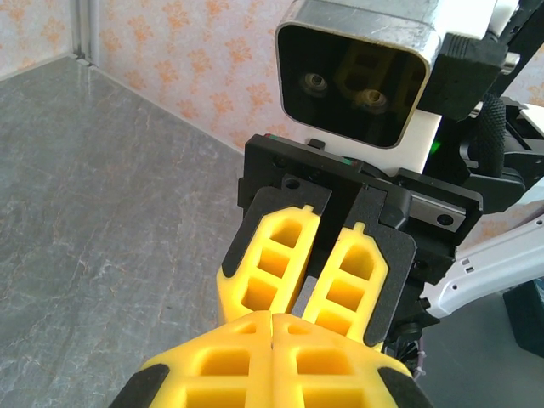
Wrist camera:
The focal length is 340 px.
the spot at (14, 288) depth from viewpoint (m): 0.394
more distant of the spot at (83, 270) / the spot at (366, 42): spot at (83, 270)
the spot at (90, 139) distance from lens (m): 0.579
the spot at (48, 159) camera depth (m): 0.523
